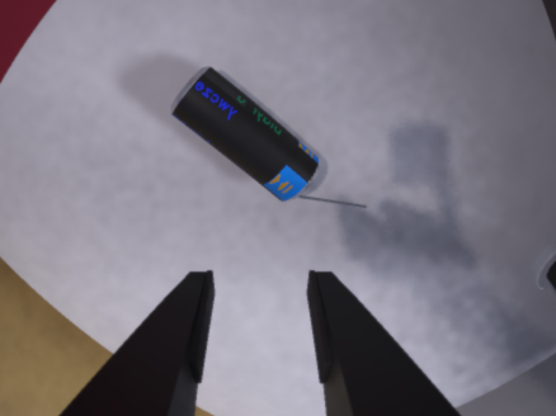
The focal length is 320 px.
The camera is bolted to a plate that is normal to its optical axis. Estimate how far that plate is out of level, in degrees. 30°.
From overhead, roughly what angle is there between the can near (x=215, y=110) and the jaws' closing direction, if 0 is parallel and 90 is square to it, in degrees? 41°.
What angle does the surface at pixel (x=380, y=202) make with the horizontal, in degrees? 0°.
